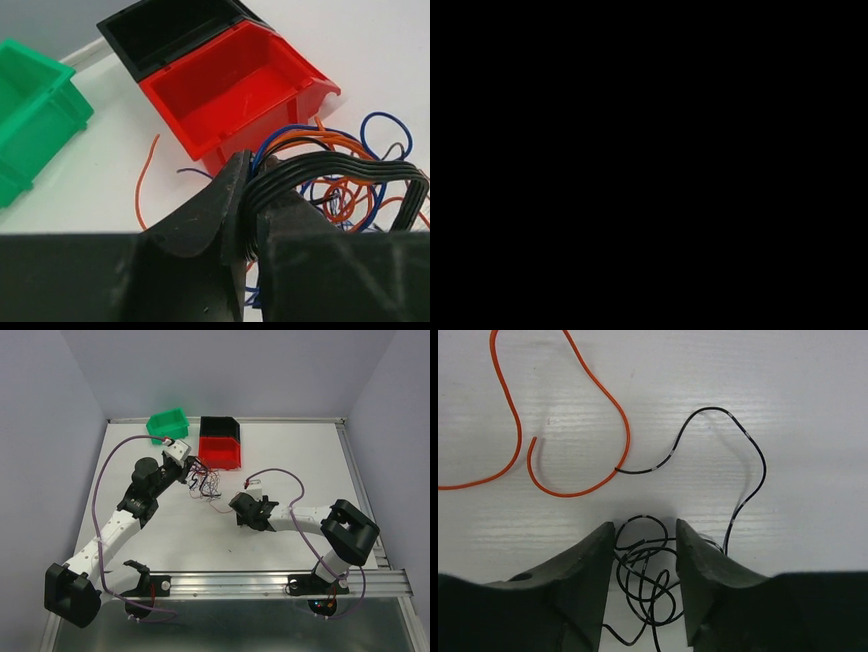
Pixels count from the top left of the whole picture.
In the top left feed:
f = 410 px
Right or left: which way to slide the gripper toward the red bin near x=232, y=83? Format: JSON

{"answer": "left"}

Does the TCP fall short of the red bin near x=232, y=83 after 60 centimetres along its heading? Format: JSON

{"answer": false}

